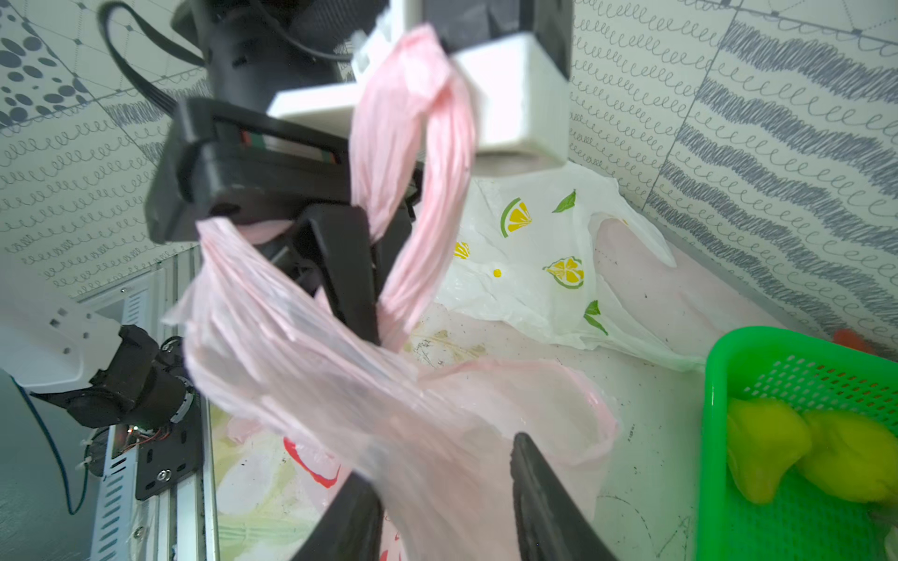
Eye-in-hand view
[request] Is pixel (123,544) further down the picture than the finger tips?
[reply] yes
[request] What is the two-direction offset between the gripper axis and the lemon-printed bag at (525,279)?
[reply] 10.2cm right; 10.1cm down
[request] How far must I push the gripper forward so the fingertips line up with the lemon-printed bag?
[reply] 30.3cm
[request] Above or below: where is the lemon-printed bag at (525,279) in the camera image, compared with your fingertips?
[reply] above
